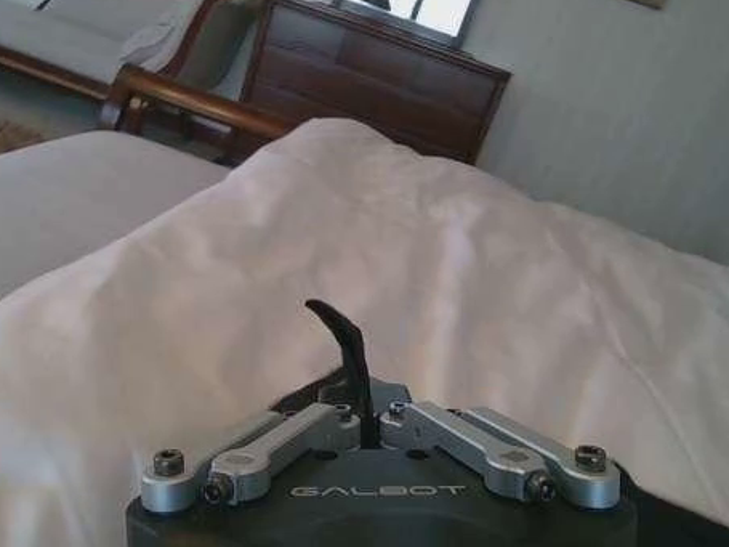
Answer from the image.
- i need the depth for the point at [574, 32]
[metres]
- 3.222 metres
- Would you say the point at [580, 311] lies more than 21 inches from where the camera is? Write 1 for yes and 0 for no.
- 1
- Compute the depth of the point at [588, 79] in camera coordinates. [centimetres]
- 329.1 centimetres
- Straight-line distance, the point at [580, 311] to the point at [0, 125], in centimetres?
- 266.0 centimetres
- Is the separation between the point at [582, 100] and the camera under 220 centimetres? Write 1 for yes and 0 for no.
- 0
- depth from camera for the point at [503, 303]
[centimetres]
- 67.4 centimetres
